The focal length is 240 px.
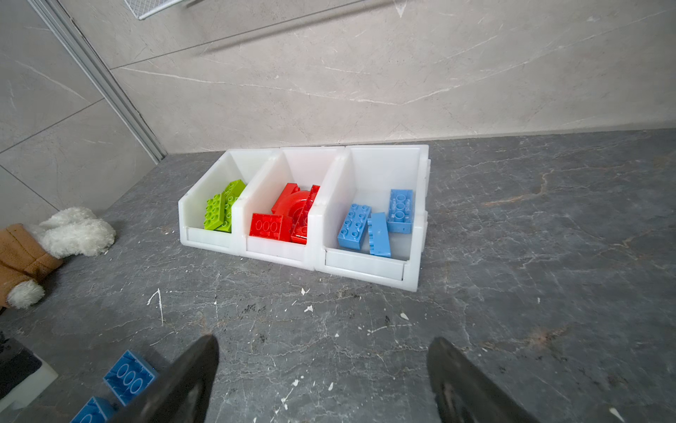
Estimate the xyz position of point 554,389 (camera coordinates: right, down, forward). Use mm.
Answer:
(194, 139, 197)

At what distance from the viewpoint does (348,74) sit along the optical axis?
18.30 inches

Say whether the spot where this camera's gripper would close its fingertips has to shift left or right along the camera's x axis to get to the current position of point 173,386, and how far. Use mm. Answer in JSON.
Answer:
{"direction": "left", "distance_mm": 39}

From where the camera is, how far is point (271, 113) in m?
0.570

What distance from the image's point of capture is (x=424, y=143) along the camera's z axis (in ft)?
1.523

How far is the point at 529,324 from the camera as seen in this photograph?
9.06 inches

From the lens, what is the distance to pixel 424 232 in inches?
9.61

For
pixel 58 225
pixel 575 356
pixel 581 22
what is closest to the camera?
pixel 575 356

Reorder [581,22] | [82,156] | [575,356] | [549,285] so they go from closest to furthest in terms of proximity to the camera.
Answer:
[575,356]
[549,285]
[581,22]
[82,156]

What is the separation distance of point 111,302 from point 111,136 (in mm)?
517

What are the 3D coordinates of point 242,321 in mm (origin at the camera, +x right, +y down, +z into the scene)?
(-103, 131, 302)

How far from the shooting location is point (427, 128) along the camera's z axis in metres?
0.489

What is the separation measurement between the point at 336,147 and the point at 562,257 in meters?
0.306

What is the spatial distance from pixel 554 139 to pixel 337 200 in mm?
384

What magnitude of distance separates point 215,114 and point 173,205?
0.825 ft

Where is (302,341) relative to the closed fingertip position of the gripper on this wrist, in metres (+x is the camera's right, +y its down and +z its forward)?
(-0.022, 0.088, 0.175)

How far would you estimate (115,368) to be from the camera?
278 millimetres

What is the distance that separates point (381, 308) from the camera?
0.272m

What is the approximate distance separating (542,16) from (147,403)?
21.72 inches

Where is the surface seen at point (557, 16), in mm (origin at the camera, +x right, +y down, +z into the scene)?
(335, -261, 337)

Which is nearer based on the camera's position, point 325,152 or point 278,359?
point 278,359

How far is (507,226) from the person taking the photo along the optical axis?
30.4 centimetres

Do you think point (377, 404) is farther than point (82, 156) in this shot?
No

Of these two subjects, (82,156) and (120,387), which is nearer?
(120,387)

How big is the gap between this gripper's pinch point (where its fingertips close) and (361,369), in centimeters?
17.8

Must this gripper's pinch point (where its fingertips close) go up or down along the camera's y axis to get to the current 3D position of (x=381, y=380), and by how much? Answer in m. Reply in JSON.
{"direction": "down", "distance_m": 0.102}

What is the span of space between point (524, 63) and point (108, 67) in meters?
0.934
